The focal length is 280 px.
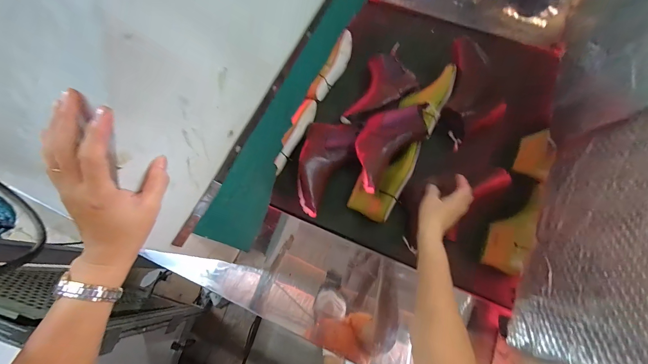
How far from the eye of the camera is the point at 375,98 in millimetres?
762

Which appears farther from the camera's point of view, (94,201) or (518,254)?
(518,254)

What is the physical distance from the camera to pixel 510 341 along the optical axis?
0.505 meters

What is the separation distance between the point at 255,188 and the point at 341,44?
0.502 meters

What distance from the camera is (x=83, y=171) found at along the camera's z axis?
0.778 feet

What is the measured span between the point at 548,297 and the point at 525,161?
35.9 cm

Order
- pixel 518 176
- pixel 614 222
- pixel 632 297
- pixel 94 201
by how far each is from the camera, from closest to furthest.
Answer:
pixel 94 201 → pixel 632 297 → pixel 614 222 → pixel 518 176

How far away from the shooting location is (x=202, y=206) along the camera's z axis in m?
0.422

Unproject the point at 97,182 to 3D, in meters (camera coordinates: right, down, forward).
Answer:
(-0.199, 0.001, 0.245)

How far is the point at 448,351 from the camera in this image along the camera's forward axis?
37.5 cm

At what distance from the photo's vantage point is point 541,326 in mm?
457

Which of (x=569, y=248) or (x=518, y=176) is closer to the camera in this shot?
(x=569, y=248)

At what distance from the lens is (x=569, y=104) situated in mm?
639

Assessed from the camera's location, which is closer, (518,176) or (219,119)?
(219,119)

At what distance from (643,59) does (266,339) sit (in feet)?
4.685

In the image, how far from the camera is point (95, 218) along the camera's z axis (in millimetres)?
254

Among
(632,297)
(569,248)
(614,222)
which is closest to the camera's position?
(632,297)

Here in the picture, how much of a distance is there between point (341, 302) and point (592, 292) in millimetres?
886

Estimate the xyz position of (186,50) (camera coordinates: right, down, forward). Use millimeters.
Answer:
(-148, -142, 300)

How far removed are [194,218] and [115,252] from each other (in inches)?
5.41

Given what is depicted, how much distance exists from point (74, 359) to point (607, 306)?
2.045 ft

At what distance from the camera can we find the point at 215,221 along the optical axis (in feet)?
1.520

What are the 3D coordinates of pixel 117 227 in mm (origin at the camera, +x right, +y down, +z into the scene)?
(-201, 44, 271)
